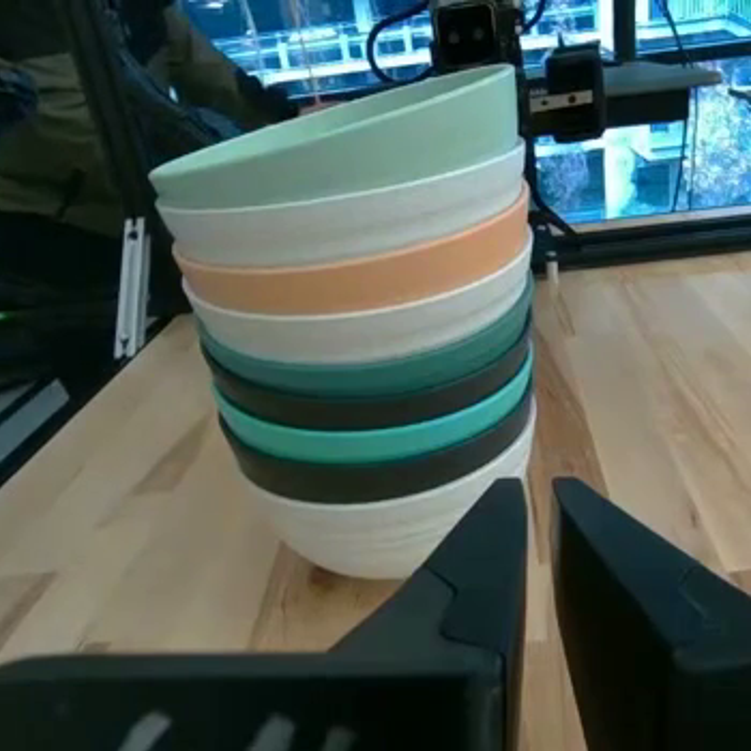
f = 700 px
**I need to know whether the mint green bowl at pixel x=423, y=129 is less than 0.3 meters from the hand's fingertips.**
yes

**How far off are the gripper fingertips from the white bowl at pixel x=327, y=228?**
0.150 meters in a straight line.

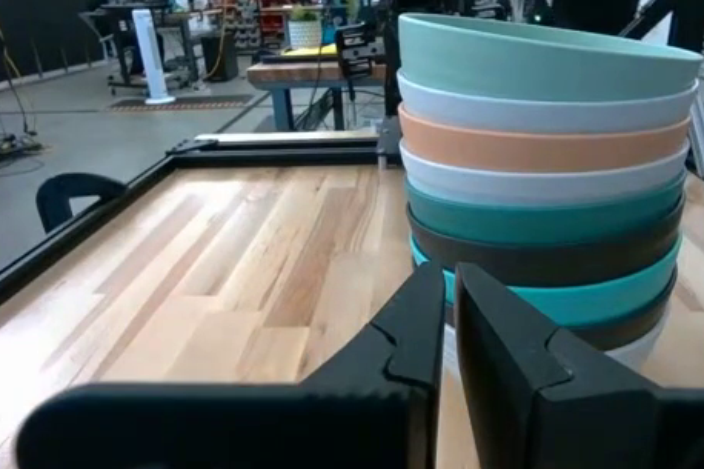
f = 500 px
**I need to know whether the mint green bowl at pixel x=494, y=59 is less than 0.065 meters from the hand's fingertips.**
no

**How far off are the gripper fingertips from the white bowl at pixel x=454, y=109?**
0.122 meters in a straight line.

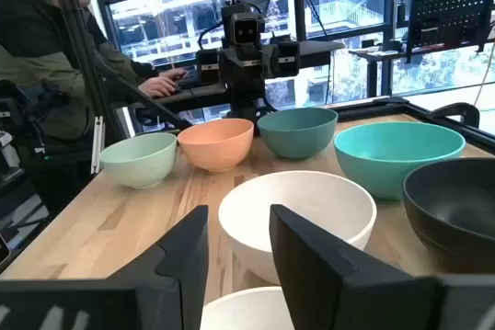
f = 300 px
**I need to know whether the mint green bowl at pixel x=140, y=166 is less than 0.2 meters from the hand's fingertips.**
no

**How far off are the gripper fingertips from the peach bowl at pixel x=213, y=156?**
0.425 meters in a straight line.

